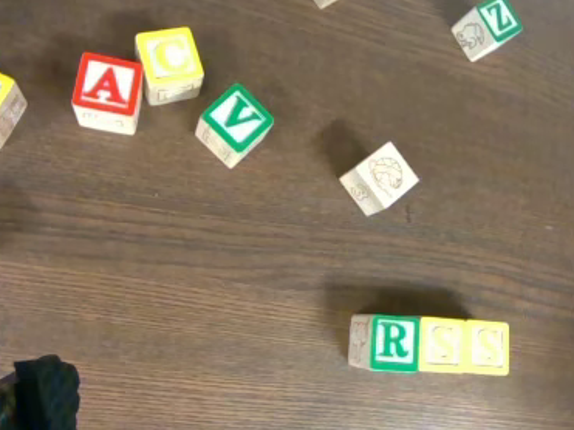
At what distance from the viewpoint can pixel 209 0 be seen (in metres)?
0.32

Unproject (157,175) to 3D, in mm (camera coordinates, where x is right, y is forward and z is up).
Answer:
(-73, 291, 22)

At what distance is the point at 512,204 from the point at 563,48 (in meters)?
0.15

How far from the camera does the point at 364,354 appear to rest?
10.97 inches

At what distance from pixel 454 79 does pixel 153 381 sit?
0.923 ft

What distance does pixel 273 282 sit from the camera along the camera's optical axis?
0.30 meters

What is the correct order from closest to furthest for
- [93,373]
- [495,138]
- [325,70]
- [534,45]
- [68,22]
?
[93,373], [68,22], [325,70], [495,138], [534,45]

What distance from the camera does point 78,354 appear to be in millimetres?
265

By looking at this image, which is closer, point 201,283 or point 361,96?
point 201,283

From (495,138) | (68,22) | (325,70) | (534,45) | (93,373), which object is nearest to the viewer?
(93,373)

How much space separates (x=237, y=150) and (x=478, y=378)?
212mm

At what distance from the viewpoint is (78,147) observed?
11.11 inches

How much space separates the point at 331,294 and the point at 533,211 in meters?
0.17

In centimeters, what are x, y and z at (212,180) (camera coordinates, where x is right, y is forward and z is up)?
(-4.3, 29.8, 2.0)

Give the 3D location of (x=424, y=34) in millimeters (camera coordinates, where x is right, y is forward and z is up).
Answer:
(101, 358, 132)

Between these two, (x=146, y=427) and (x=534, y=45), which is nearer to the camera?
(x=146, y=427)

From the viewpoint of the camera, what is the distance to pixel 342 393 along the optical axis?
29.6cm

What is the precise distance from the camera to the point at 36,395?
0.278 ft

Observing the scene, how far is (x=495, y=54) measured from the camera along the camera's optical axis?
372mm

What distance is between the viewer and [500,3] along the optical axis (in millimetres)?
341

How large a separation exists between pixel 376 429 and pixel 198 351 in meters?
0.12

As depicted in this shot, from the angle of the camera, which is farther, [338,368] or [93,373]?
[338,368]

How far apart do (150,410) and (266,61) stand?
0.21m
